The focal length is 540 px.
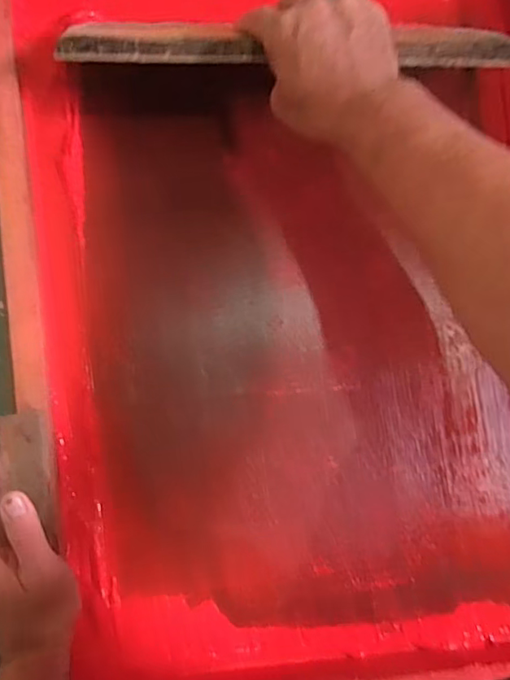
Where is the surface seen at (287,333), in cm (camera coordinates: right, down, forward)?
(2.7, 0.0, 51.7)

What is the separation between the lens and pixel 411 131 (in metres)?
0.39

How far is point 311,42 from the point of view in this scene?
1.399ft

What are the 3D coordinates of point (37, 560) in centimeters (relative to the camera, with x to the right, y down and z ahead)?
(-15.6, 15.9, 35.3)

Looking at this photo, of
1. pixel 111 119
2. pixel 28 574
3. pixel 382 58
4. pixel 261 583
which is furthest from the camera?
pixel 111 119

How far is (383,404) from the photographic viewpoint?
1.700ft

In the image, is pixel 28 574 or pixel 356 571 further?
pixel 356 571

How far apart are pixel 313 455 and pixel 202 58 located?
1.160ft

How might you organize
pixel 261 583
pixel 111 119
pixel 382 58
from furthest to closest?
1. pixel 111 119
2. pixel 261 583
3. pixel 382 58

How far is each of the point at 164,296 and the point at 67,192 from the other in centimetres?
13.5

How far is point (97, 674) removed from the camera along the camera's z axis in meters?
0.44

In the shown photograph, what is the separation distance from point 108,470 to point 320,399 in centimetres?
20.8

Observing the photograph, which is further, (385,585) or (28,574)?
(385,585)

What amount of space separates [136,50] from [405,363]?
1.169ft

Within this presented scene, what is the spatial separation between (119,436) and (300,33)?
0.36 metres

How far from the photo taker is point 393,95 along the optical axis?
410mm

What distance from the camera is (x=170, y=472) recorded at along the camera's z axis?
490 millimetres

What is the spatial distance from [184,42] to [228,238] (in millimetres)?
162

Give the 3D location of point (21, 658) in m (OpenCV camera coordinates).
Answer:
(-0.169, 0.231, 0.349)

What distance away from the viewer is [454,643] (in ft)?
1.59

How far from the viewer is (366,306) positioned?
530 mm

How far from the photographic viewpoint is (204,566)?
477 millimetres
